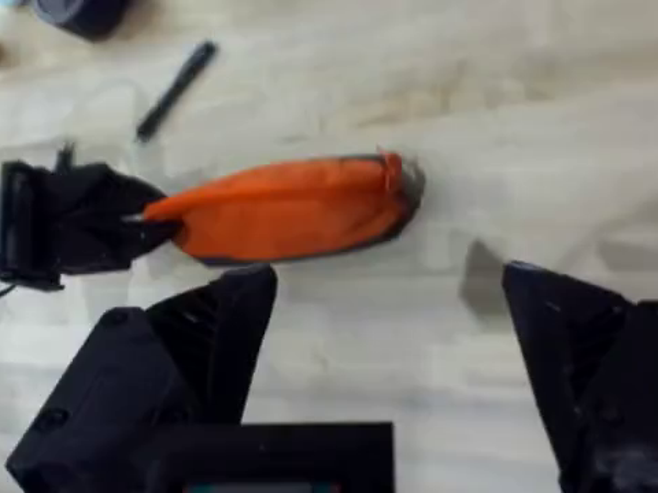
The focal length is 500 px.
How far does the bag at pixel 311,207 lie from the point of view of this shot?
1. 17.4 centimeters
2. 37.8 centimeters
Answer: 2. 37.8 centimeters
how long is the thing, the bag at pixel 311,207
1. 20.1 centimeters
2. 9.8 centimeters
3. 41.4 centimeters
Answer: 1. 20.1 centimeters
